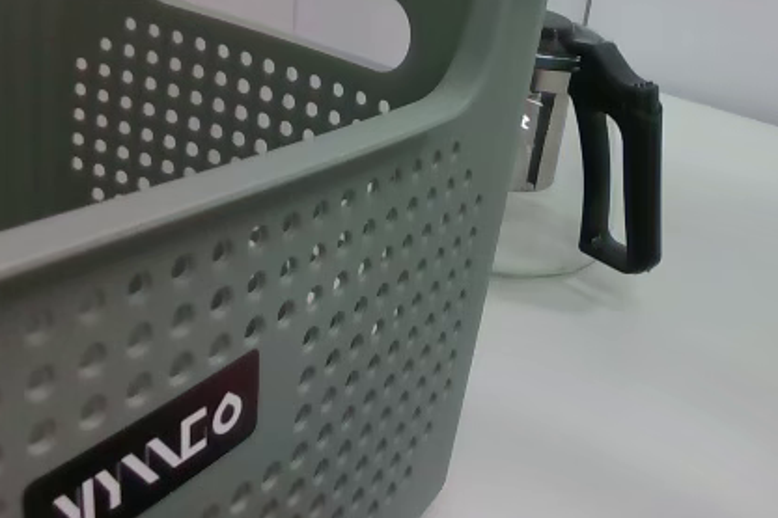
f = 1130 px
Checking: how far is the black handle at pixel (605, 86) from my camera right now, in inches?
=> The depth is 20.8 in.
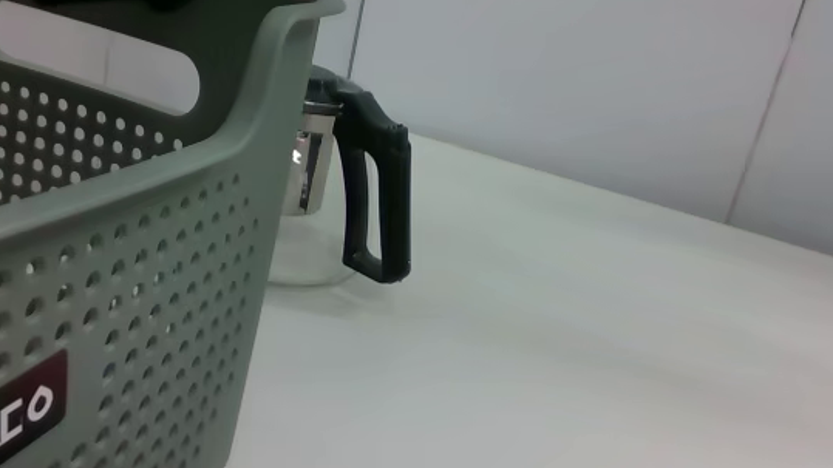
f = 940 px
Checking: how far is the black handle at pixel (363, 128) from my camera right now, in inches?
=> The depth is 20.8 in.
